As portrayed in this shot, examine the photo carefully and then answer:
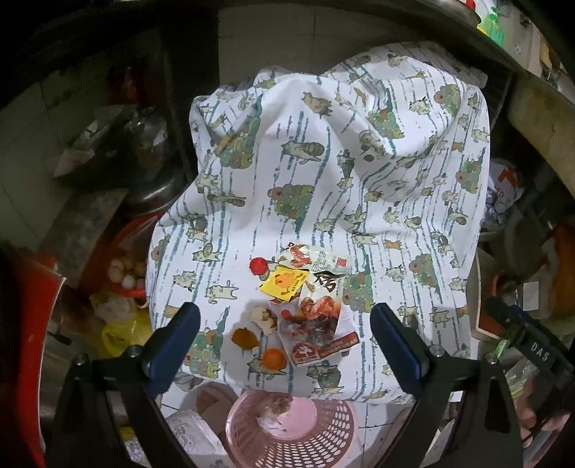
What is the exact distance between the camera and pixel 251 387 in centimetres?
25.0

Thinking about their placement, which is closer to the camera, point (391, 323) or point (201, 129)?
point (391, 323)

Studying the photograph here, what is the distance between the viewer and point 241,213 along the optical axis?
1.147 feet

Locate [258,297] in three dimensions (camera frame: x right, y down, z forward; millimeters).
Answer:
(-42, 83, 328)

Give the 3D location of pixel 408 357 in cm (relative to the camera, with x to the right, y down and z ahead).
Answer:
(4.7, 4.4, 6.7)

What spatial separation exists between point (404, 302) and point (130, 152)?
2.102 ft

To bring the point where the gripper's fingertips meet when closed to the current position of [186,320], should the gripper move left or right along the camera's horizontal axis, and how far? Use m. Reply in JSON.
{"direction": "left", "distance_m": 0.046}

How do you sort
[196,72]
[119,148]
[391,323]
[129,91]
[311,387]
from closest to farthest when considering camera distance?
[391,323]
[311,387]
[119,148]
[196,72]
[129,91]

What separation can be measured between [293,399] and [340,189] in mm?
521

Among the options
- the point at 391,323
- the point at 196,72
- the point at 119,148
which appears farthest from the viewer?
the point at 196,72

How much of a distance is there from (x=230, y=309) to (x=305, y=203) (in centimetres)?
19.8

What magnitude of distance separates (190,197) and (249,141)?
4.95 inches

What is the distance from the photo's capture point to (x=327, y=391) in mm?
249

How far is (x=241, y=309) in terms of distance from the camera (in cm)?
31.4

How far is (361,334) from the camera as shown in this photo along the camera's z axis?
0.297 metres

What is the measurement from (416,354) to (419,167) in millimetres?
354

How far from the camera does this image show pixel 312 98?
0.217 metres

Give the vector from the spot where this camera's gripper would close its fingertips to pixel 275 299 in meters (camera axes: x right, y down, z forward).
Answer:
(-0.015, 0.050, 0.191)

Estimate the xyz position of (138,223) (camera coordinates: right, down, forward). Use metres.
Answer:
(-0.407, -0.053, 0.508)

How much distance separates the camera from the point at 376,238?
410 millimetres

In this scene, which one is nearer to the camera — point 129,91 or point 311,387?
point 311,387

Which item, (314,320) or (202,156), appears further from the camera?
(202,156)

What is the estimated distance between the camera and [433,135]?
25.3cm

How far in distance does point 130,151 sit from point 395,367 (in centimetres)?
56.5

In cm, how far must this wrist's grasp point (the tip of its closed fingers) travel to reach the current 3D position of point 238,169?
19.0

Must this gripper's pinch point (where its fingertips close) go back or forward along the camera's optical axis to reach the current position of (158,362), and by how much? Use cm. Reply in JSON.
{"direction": "back", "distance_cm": 6.8}

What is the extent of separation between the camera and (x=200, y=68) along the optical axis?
1.390 ft
